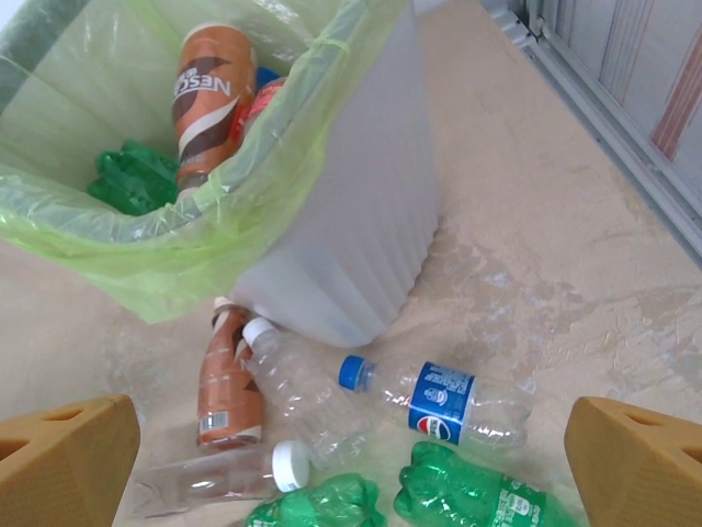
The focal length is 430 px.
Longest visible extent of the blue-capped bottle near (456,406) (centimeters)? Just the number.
15.4

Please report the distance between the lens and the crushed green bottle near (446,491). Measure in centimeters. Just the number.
31.3

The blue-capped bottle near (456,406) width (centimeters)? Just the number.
5.4

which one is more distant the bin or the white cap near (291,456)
white cap

